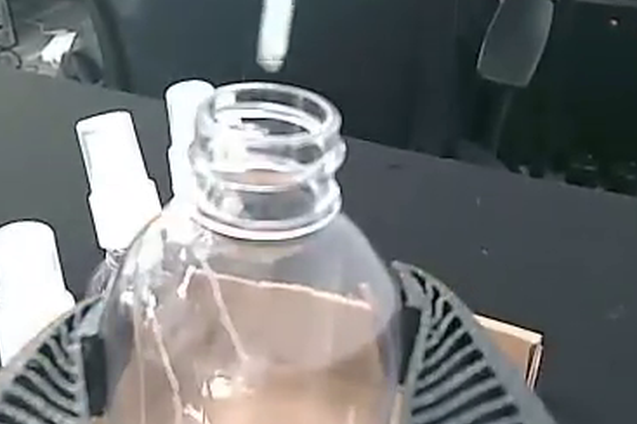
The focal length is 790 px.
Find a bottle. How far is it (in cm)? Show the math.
Location: (252, 320)
Edge pixels: (108, 336), (396, 336)
Size in the image = 396 - 108 = 288 px
Real size: about 4.2 cm
Distance from the camera = focal length * real size / size in the image = 790 * 4.2 / 288 = 11.5 cm
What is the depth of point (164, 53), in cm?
82.8
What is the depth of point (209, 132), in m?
0.107
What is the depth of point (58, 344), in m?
0.113
